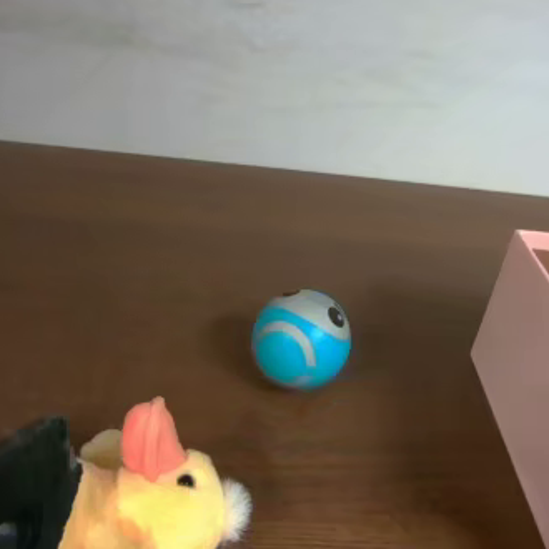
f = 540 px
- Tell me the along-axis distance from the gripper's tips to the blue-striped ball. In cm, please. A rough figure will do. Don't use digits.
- eighteen centimetres
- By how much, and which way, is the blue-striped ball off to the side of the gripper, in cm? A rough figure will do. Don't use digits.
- left by two centimetres
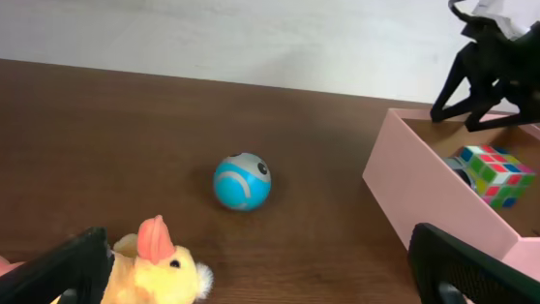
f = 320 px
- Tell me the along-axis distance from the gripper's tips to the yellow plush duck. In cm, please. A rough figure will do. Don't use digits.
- seven centimetres
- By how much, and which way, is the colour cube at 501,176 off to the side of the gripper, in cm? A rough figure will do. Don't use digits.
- right by twenty-eight centimetres
